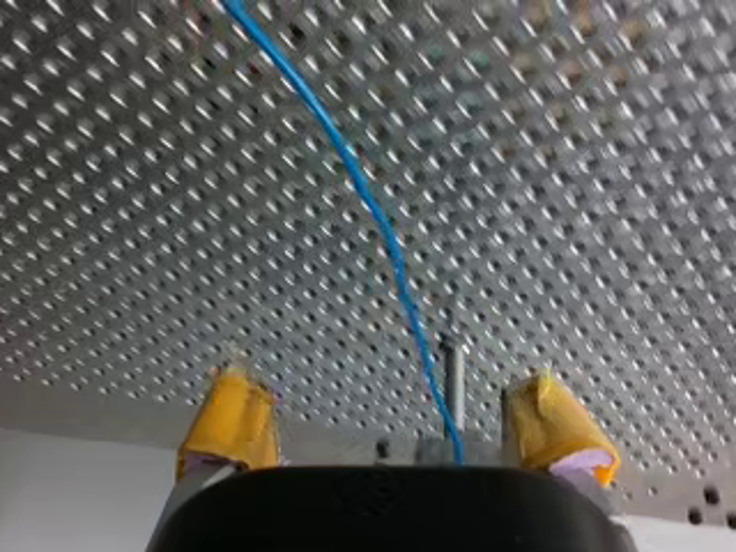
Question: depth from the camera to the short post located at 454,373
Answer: I'd say 40.8 centimetres.

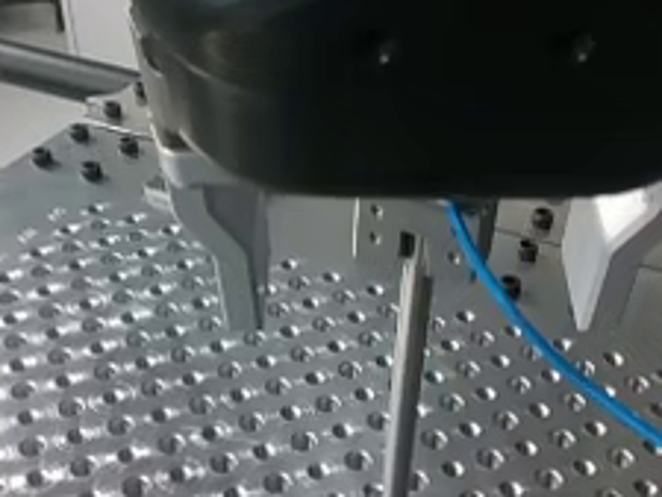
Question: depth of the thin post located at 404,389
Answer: I'd say 24.1 centimetres.

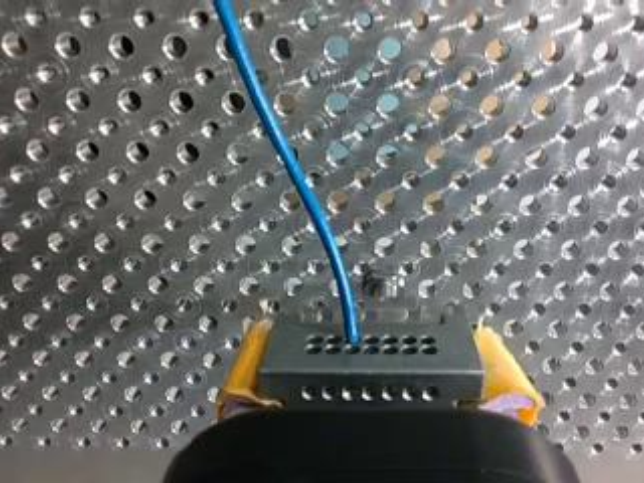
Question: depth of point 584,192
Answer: I'd say 24.5 centimetres.

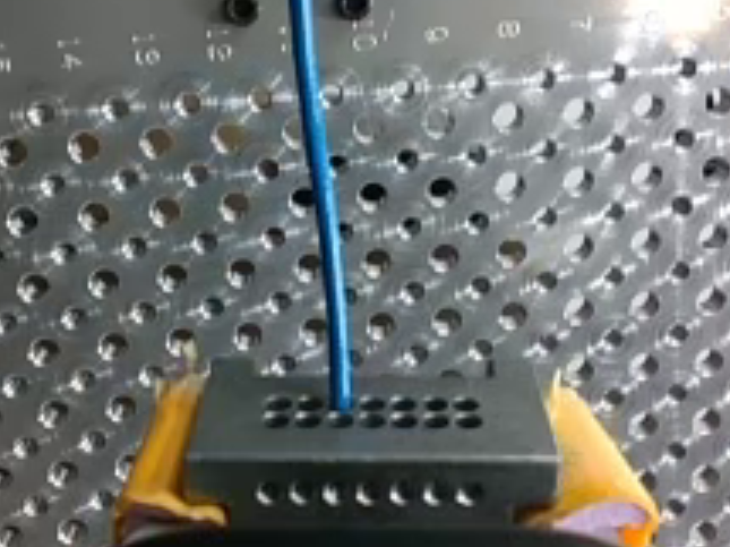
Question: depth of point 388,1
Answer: I'd say 28.0 centimetres.

